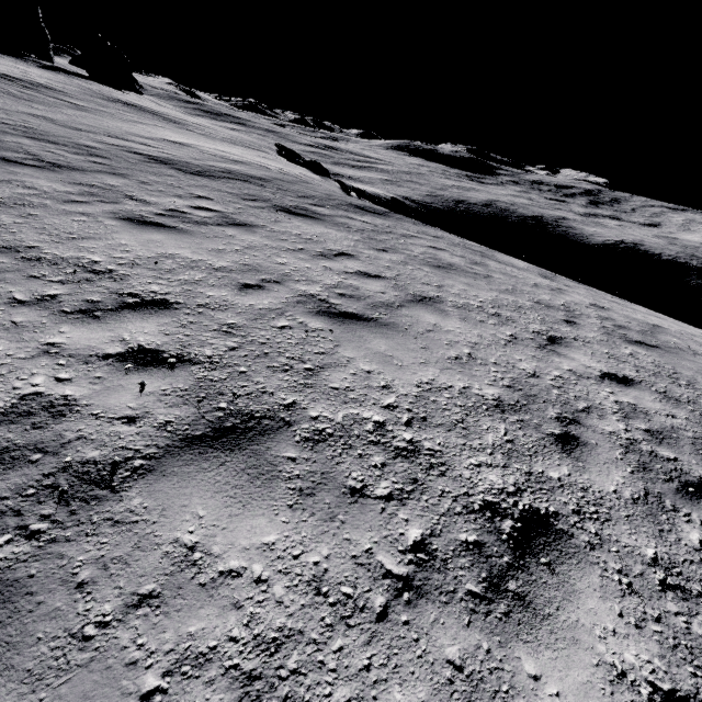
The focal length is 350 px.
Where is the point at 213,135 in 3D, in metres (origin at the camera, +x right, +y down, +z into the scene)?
(-9.69, -15.17, 24.70)

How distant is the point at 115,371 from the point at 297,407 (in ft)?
4.91

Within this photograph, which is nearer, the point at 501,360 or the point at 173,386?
the point at 173,386

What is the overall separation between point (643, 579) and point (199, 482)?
116 inches

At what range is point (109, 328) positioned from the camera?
3307 mm

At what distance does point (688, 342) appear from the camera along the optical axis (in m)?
7.30

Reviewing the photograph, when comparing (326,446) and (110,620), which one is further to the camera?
(326,446)

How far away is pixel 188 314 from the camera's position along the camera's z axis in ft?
12.6

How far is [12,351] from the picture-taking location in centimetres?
278

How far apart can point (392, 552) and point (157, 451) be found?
162 cm

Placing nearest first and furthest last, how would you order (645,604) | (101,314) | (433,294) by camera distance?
(645,604), (101,314), (433,294)

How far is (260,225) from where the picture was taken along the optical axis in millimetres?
7562

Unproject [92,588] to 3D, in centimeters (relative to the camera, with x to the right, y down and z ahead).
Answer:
(-119, 110, 162)

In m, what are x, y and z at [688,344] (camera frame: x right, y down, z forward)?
(6.89, -0.12, 7.17)

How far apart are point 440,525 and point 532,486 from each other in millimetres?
986

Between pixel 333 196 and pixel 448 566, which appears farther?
pixel 333 196

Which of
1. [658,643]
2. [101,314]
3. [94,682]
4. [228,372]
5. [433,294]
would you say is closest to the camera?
[94,682]

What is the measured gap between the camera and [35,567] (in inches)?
64.5

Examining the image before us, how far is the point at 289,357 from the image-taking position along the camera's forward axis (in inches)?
140

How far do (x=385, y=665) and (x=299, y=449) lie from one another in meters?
1.32

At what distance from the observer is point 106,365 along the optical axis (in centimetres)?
288

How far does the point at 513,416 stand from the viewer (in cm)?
356

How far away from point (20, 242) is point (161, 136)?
16516 mm
